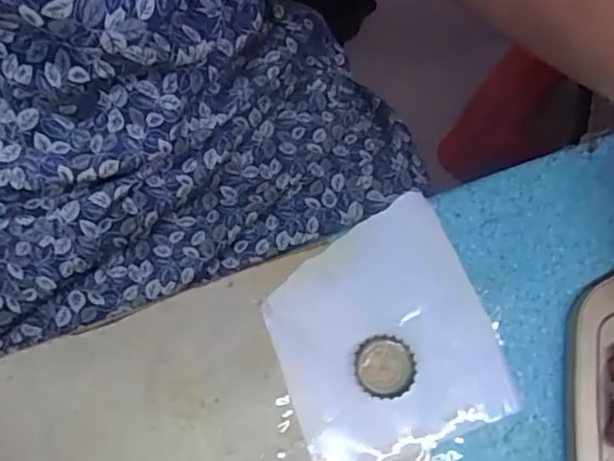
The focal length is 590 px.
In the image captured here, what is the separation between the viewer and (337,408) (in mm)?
269

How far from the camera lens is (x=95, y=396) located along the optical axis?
0.881ft

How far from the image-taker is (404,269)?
28.8 cm

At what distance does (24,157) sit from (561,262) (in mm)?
328

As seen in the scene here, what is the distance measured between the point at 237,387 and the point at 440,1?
3.197 ft

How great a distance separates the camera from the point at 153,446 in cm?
26.3

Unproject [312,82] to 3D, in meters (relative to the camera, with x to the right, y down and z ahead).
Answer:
(0.004, -0.128, 0.509)

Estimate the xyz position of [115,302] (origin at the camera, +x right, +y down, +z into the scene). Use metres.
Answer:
(-0.145, 0.055, 0.446)

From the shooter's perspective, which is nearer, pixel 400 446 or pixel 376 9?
pixel 400 446

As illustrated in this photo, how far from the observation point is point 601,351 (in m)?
0.28

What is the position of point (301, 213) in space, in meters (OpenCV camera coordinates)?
(-0.004, -0.014, 0.483)

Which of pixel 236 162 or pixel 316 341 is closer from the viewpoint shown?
pixel 316 341

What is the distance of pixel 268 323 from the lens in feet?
0.93

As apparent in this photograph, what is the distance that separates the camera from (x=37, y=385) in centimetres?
27.0

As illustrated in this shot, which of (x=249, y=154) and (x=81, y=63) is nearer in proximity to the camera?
(x=81, y=63)

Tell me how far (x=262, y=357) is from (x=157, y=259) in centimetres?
20.8

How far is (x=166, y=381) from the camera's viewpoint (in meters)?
0.27

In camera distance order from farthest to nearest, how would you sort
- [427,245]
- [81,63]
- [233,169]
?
[233,169] → [81,63] → [427,245]

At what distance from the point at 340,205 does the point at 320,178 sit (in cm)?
2.8

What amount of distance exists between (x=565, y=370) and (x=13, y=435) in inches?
9.99

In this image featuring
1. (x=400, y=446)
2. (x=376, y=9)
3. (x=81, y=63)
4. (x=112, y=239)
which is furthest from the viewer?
(x=376, y=9)

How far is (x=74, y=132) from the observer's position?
1.291ft

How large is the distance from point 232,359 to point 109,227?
190 mm
